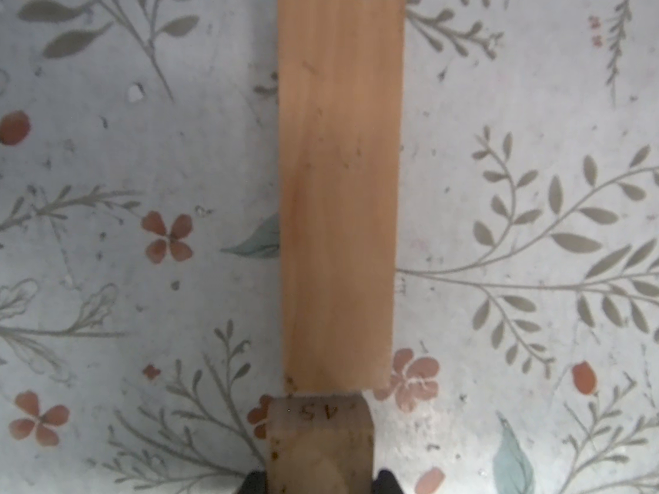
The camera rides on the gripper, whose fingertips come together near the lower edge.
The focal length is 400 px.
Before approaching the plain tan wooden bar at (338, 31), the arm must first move 0.4 centimetres right and 9.1 centimetres up.
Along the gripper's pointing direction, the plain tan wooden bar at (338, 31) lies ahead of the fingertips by 2.3 centimetres.
